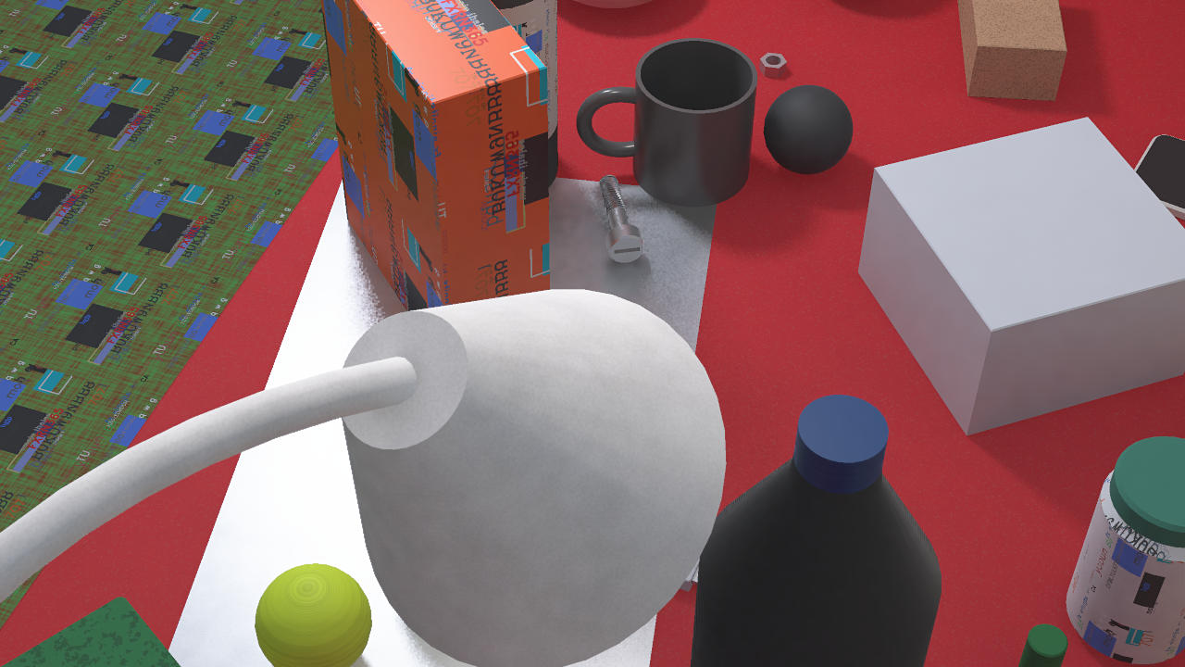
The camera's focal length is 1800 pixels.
What's the straight distance from pixel <1132, 546> over to pixel <1182, 603>? In cm, please. Roughly is fine.
Answer: Somewhere around 5 cm.
What's the straight distance from the ball at pixel <313, 618> over to the nut at pixel <772, 65>? In cm, please. Roughly is fine.
Answer: Somewhere around 55 cm.
What's the straight distance from pixel <371, 134> over to the mug at pixel <680, 138>? In cm, please. Roughly is fine.
Answer: Somewhere around 20 cm.
What's the straight distance from pixel <157, 460> over to pixel <834, 323>? In cm, please. Roughly is fine.
Answer: Somewhere around 68 cm.
What's the straight distance from pixel <928, 655> over to pixel <446, 490>? In cm, please. Roughly is fine.
Answer: Somewhere around 48 cm.
camera to the mug at pixel <680, 138> longer than camera to the ball at pixel <313, 618>?
Answer: yes
distance from camera to the nut at pixel <772, 65>? In cm, please. Roughly is fine.
Answer: 123 cm from the camera.
